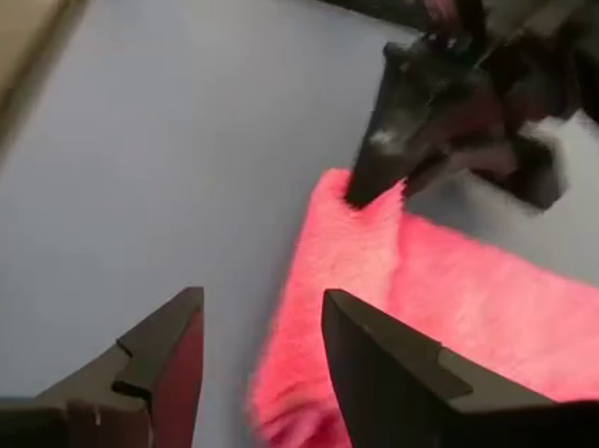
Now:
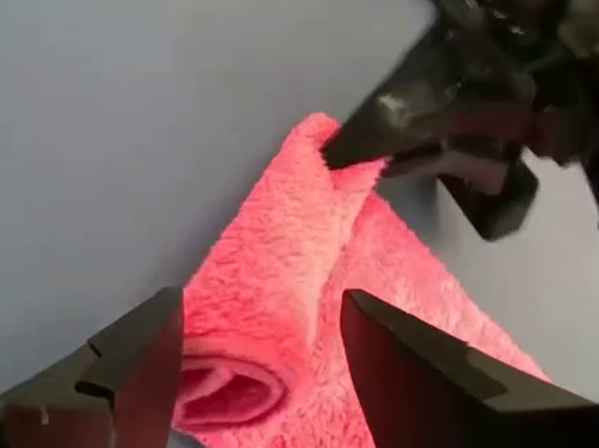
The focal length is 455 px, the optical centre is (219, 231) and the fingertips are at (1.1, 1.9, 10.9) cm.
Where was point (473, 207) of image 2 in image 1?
[510, 186]
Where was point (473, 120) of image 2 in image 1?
[455, 121]
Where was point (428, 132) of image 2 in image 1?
[424, 145]
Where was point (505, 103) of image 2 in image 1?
[472, 99]
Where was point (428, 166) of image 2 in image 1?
[443, 171]
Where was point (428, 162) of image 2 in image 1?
[440, 168]
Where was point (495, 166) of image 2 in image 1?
[500, 148]
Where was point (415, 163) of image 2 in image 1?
[429, 173]
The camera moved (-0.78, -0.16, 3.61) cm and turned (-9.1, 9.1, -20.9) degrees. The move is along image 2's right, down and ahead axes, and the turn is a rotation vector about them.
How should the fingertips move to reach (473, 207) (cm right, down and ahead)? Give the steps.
In image 1: (510, 186)
Lens distortion: small
With the camera's turn undone = (510, 186) rotated by (9.1, -9.1, 20.9) degrees = (430, 208)
Shift in x = 430 - 473 = -43 px
Pixels from centre = 430 - 219 = 211 px
Depth = (focal length * move right - pixels from centre * move ahead) / shift = (455 * (-0.78) - 211 * 3.61) / (-43) = (-354.9 - 761.71) / (-43) = -1116.61 / (-43) = 26.0 cm
Right of the camera: about 14.7 cm
Down from the camera: about -1.4 cm
From the fingertips = (right, down, depth) - fingertips = (14.7, -1.4, 26.0) - (1.1, 1.9, 10.9) = (13.6, -3.3, 15.1) cm
Between the fingers? no
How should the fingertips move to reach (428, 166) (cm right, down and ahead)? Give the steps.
In image 1: (443, 171)
Lens distortion: small
With the camera's turn undone = (443, 171) rotated by (9.1, -9.1, 20.9) degrees = (382, 172)
Shift in x = 382 - 428 = -46 px
Pixels from centre = 382 - 219 = 163 px
Depth = (focal length * move right - pixels from centre * move ahead) / shift = (455 * (-0.78) - 163 * 3.61) / (-46) = (-354.9 - 588.43) / (-46) = -943.33 / (-46) = 20.5 cm
Right of the camera = (x - centre x) * depth / focal length = (428 - 219) * 20.5 / 455 = 9.4 cm
Down from the camera = (y - centre y) * depth / focal length = (166 - 231) * 20.5 / 455 = -2.9 cm
From the fingertips = (right, down, depth) - fingertips = (9.4, -2.9, 20.5) - (1.1, 1.9, 10.9) = (8.3, -4.8, 9.6) cm
Between the fingers? no
